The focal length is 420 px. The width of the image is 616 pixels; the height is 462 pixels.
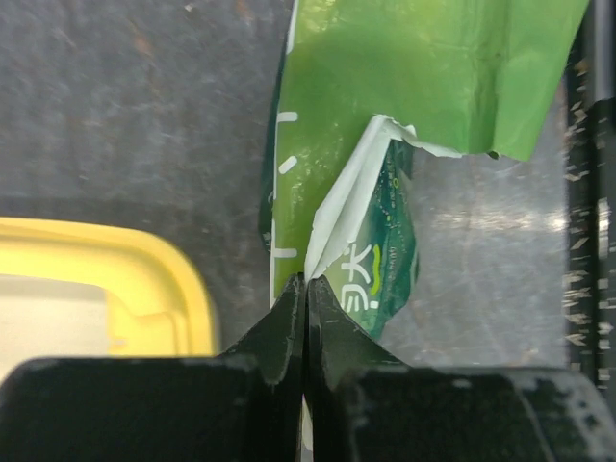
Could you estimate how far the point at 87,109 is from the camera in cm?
39.1

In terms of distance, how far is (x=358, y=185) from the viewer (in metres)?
0.140

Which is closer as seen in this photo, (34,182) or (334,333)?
(334,333)

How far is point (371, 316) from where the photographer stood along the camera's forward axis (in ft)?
0.645

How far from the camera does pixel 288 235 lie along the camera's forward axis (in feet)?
0.479

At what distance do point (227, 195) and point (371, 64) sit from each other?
0.767 feet

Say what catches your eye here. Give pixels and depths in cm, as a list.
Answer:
- box (91, 255): 26.1 cm
- bag (399, 77): 14.6 cm

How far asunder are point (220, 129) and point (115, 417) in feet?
1.168

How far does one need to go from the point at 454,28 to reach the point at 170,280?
208 mm

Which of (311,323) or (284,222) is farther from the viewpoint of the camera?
(284,222)

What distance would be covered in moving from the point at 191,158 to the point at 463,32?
0.886ft

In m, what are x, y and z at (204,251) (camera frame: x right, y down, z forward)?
(-0.088, 0.018, 0.355)

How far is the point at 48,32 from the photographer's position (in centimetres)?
41.0

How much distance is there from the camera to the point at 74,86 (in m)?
0.397

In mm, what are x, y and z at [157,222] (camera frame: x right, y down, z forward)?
(-132, -7, 366)

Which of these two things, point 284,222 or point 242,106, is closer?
point 284,222

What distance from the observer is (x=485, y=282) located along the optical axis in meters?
0.315

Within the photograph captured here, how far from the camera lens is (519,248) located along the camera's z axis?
0.314 metres
